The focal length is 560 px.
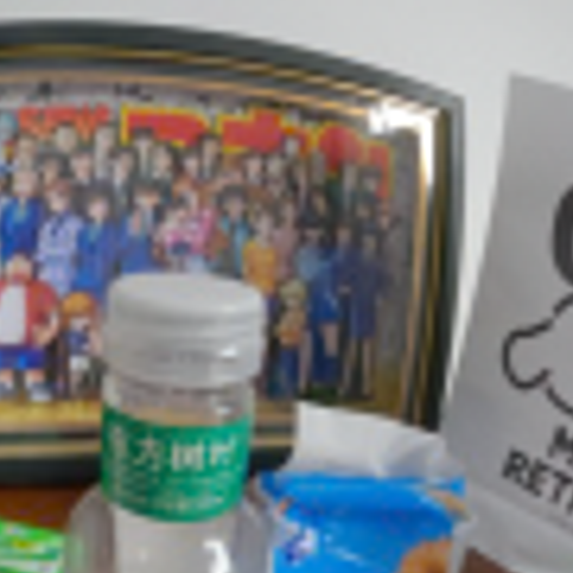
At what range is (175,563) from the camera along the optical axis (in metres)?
0.129

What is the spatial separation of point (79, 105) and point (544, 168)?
32.2 cm

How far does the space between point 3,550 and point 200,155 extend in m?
0.303

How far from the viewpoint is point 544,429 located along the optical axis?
348mm

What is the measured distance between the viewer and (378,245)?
1.532ft

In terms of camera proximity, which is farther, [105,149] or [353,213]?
[353,213]

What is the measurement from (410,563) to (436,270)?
0.830ft

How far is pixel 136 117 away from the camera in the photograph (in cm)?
39.0

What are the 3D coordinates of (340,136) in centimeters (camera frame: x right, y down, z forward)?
(4.8, -12.6, 45.2)

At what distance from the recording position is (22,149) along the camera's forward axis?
1.173 ft

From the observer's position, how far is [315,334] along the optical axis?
1.466 ft

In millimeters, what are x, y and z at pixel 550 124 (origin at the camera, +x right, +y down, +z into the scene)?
(183, -124, 337)

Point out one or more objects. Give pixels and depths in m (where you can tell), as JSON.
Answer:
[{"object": "clear plastic bottle", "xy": [181, 525]}, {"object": "gilt-framed group photograph", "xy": [92, 245], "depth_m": 0.375}]

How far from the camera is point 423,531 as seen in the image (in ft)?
0.962

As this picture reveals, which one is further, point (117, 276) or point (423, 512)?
point (117, 276)

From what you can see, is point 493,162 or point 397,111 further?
point 493,162

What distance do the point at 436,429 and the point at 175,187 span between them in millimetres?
299

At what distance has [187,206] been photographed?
15.86 inches
